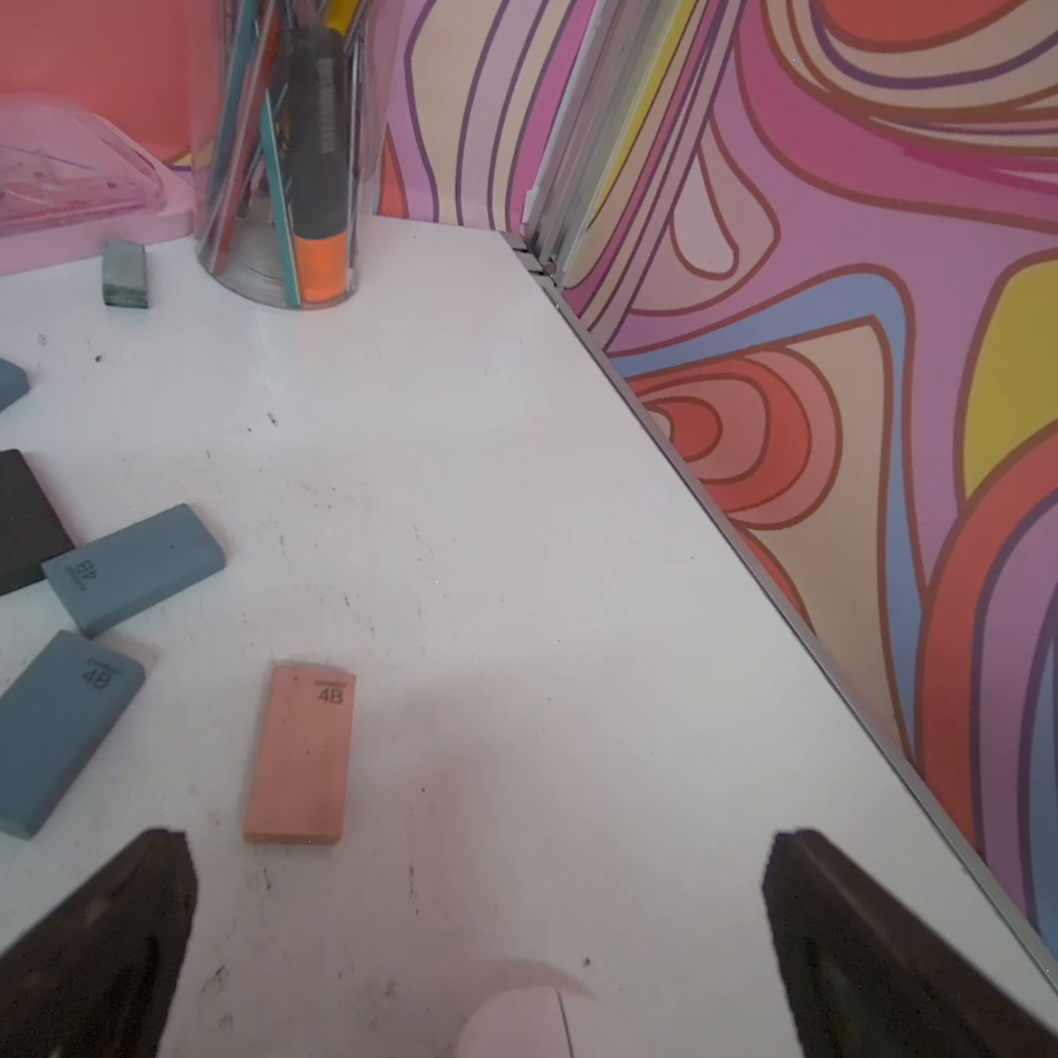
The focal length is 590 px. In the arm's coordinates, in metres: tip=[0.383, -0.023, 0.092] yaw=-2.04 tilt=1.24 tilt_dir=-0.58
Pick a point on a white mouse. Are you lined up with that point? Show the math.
White mouse: at (528, 1023)
Going straight down, the gripper lands at: (396, 963)
Error right in the picture ≈ 0.035 m
Error up in the picture ≈ -0.010 m
Picture right, in the arm's axes = (cos(yaw), sin(yaw)) = (cos(-2.04), sin(-2.04)) = (-0.452, -0.892)
Picture up, in the arm's axes = (-sin(yaw), cos(yaw)) = (0.892, -0.452)
Move = error right × picture right + error up × picture up = 0.035 × (-0.452, -0.892) + (-0.010) × (0.892, -0.452) = (-0.025, -0.027) m
Goal = tip + move = (0.383, -0.023) + (-0.025, -0.027) = (0.358, -0.050) m
Distance to move = √((-0.025)² + (-0.027)²) = 0.037 m
Lined up (within 0.02 m)? 0.037 ≥ 0.02, so no
